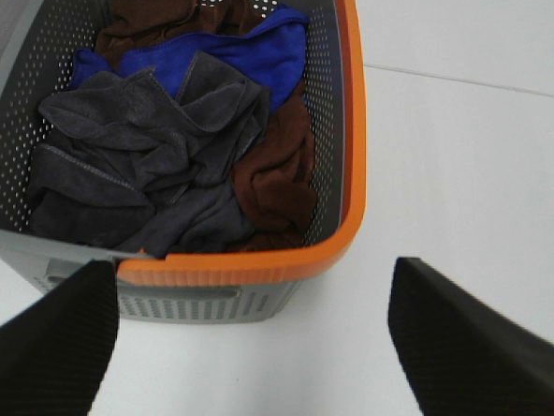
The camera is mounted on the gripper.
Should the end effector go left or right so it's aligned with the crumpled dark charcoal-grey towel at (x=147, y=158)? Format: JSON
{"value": "left"}

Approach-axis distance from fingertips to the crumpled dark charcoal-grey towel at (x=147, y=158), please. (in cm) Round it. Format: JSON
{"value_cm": 27}

